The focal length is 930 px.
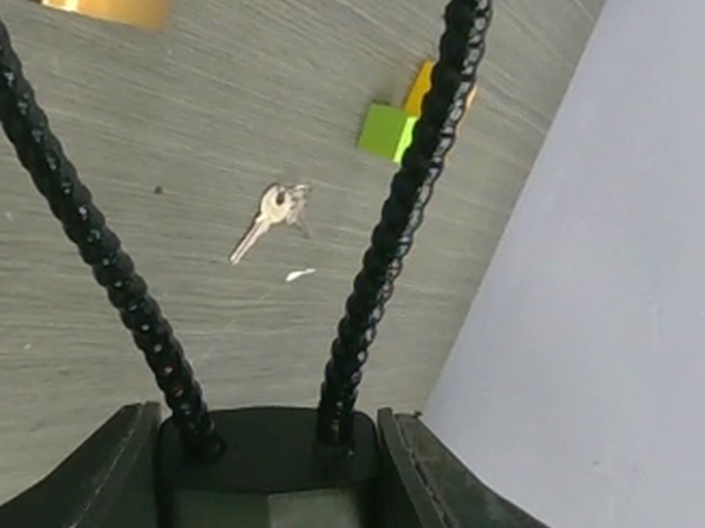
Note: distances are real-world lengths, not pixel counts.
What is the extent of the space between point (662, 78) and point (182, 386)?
2.326 ft

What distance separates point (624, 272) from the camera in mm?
763

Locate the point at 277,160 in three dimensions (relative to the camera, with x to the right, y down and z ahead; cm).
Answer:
(-3.7, -4.9, 45.1)

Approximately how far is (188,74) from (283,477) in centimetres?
27.7

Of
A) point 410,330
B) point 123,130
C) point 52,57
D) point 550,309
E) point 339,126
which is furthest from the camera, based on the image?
point 550,309

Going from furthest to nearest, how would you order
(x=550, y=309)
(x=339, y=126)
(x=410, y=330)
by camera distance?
(x=550, y=309) → (x=410, y=330) → (x=339, y=126)

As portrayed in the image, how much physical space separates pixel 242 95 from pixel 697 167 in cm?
45.9

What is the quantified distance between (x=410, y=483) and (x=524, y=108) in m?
0.608

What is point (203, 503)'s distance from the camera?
0.122m

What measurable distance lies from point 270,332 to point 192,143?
0.149m

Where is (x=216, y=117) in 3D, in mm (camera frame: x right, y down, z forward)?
(-59, -63, 401)

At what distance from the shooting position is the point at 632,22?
2.535ft

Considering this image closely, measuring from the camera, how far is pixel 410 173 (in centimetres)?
11.6

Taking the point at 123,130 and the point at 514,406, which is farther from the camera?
the point at 514,406

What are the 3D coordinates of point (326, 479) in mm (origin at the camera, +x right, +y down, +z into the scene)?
(-4, 29, 124)

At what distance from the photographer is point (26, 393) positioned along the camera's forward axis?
0.366 m

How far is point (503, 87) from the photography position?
0.641 metres

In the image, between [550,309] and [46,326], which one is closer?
[46,326]

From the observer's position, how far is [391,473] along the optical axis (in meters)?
0.114

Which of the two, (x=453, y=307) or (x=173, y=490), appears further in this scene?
(x=453, y=307)

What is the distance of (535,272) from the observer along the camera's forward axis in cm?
79.3

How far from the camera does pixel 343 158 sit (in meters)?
0.502
